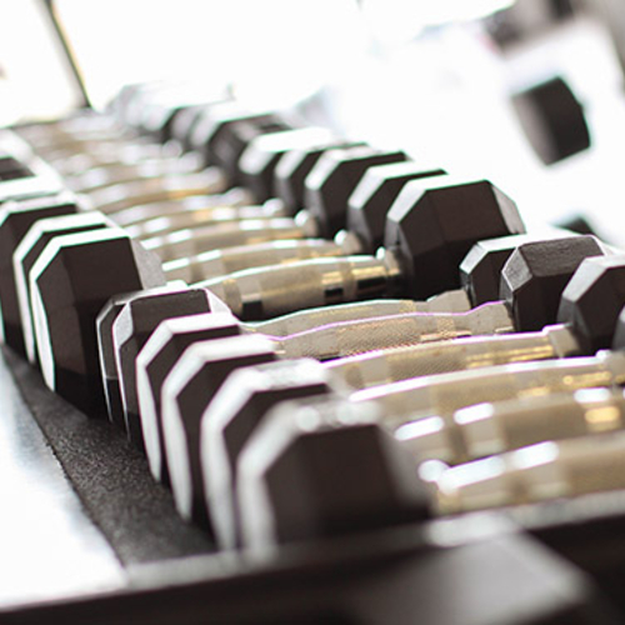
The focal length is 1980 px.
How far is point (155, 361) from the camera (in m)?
1.07
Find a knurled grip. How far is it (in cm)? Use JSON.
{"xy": [453, 356], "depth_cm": 109.9}
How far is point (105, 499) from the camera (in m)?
1.09
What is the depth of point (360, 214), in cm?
146.4
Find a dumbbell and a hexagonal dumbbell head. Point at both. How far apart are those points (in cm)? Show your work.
Dumbbell: pixel (320, 350), depth ~ 116.6 cm
Hexagonal dumbbell head: pixel (325, 475), depth ~ 86.0 cm
Gap across the image ~ 4.8 cm
Depth gap = 116.6 - 86.0 = 30.6 cm
Distance = sqrt(gap across the image**2 + depth gap**2) = sqrt(4.8**2 + 30.6**2) = 31.0 cm
